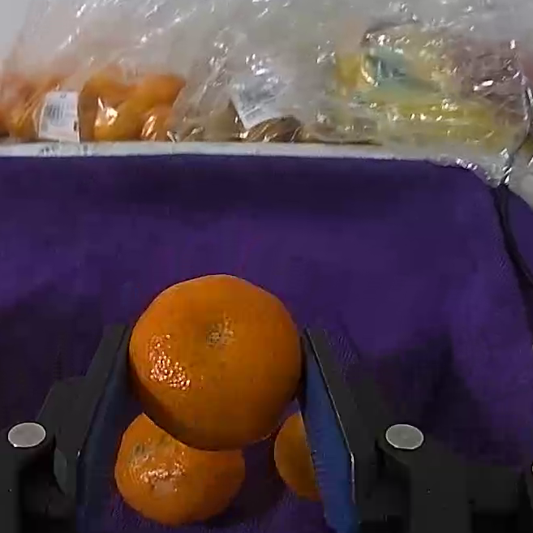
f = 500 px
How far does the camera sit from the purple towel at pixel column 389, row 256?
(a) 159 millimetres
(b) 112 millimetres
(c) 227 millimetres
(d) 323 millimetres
(c) 227 millimetres

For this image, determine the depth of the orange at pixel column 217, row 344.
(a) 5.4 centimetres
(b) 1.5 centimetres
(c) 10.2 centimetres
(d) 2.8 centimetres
(c) 10.2 centimetres

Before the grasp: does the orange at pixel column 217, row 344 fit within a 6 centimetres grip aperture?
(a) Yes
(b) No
(a) Yes

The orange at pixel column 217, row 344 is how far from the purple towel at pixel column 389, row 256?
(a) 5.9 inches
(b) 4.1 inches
(a) 5.9 inches

